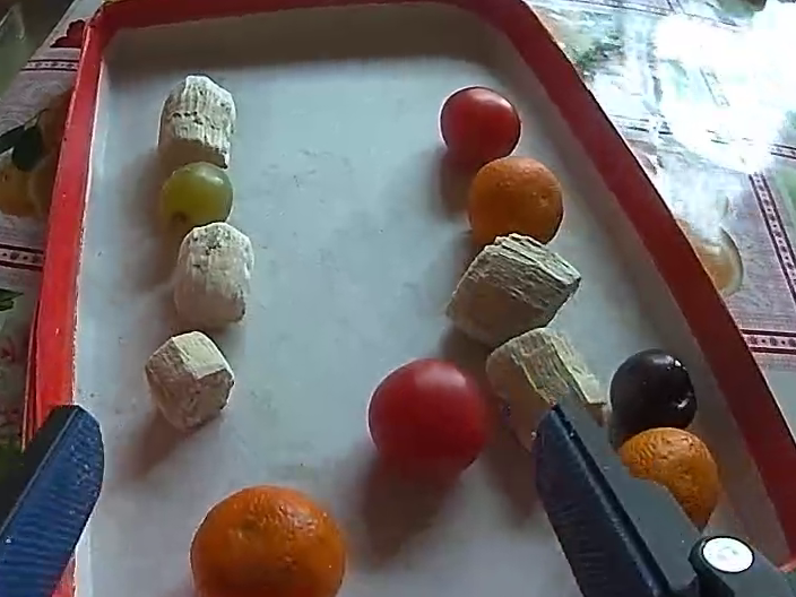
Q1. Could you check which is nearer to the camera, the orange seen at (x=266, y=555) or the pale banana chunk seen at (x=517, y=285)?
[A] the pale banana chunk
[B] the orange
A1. [B] the orange

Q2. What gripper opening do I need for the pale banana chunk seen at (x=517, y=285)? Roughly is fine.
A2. 29 millimeters

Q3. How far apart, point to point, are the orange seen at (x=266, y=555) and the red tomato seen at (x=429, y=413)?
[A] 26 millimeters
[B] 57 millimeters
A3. [B] 57 millimeters

